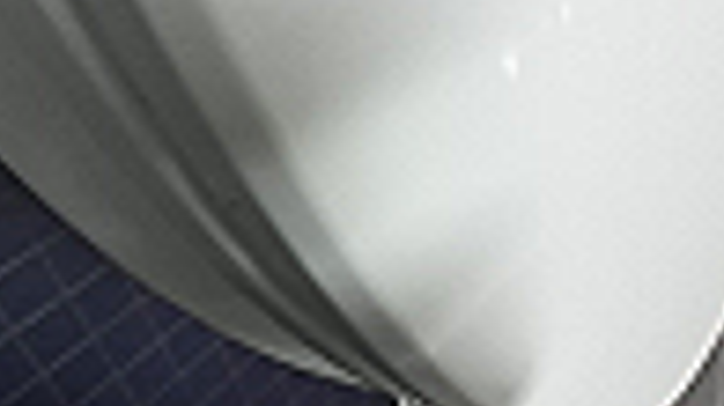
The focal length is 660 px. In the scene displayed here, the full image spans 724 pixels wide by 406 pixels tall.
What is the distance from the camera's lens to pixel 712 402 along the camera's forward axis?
620 millimetres

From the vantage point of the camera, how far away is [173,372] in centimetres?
66.7

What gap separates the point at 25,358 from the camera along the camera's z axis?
54.5 cm

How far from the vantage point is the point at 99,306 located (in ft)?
1.938

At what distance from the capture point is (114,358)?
612 millimetres
